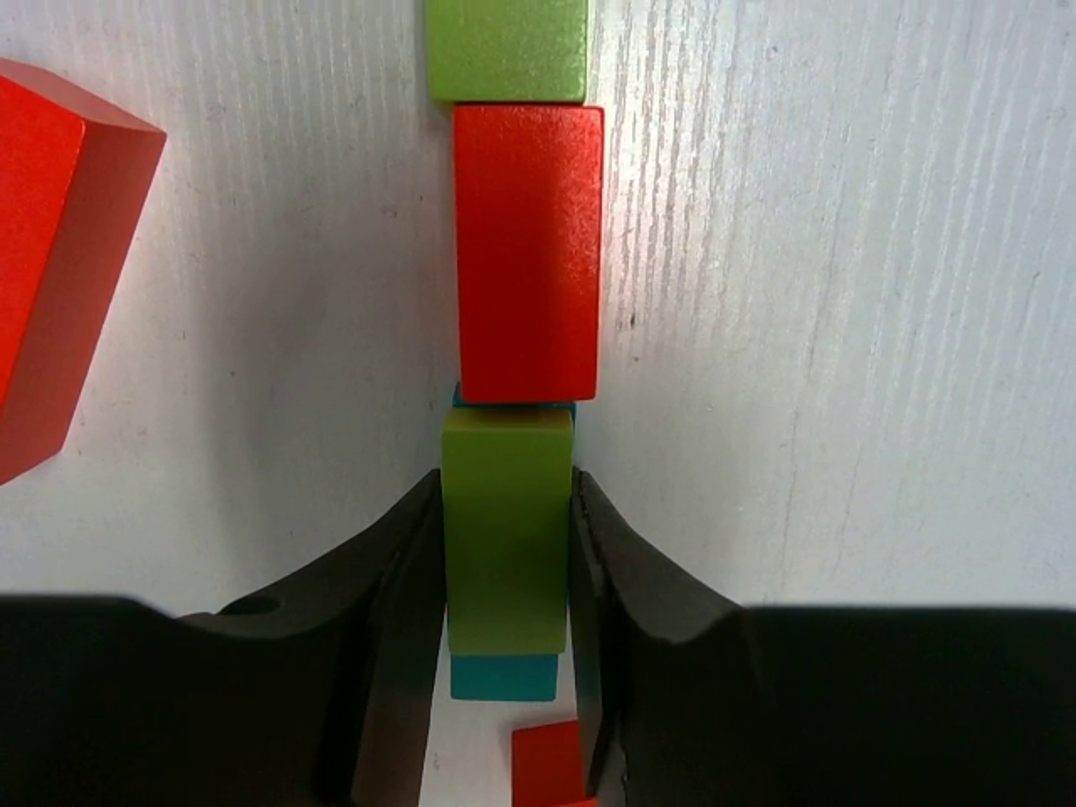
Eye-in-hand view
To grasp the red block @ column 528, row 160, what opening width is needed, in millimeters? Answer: Around 24mm.
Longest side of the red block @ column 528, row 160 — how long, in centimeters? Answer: Around 4.9cm.
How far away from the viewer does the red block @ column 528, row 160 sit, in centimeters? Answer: Around 10.6cm.
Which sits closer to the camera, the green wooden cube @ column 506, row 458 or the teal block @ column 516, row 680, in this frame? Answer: The green wooden cube.
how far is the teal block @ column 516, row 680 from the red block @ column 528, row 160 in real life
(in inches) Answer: Around 4.3in.
